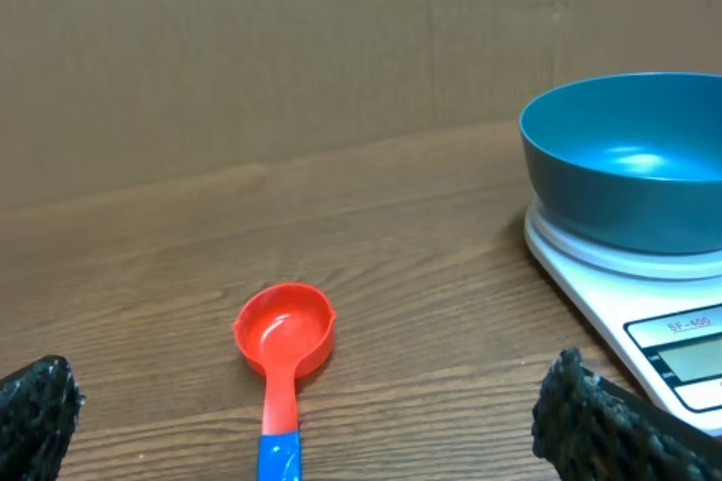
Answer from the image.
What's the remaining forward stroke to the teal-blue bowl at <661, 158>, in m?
0.275m.
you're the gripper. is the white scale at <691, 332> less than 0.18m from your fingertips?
Nope.
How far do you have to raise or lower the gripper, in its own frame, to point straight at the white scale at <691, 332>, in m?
Down: 0.102m.
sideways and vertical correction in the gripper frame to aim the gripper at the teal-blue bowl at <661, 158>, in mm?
Right: 260mm; down: 52mm.
